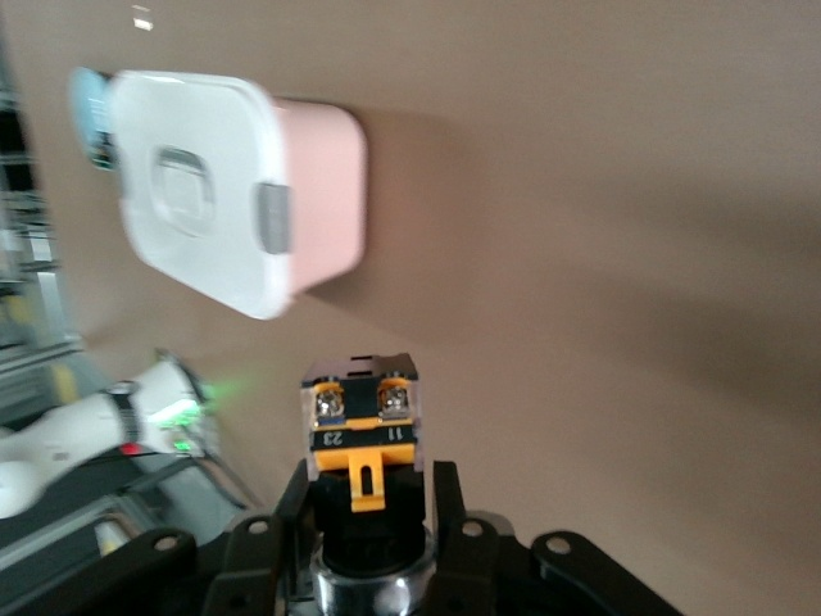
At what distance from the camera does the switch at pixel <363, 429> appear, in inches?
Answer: 5.2 inches
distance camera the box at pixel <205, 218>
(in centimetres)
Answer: 52.9 centimetres
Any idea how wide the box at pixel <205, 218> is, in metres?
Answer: 0.229 metres
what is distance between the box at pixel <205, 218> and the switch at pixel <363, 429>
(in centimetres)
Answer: 46.6 centimetres
